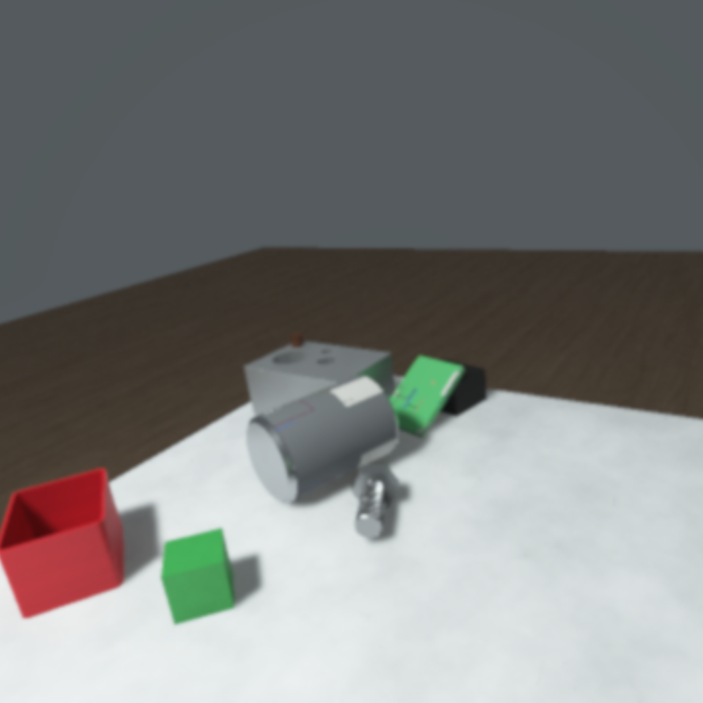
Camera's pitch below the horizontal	19 degrees
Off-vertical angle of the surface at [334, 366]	87 degrees
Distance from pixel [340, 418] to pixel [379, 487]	6.4 cm
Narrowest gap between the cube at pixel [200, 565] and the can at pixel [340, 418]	6.5 cm
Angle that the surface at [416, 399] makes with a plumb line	56 degrees
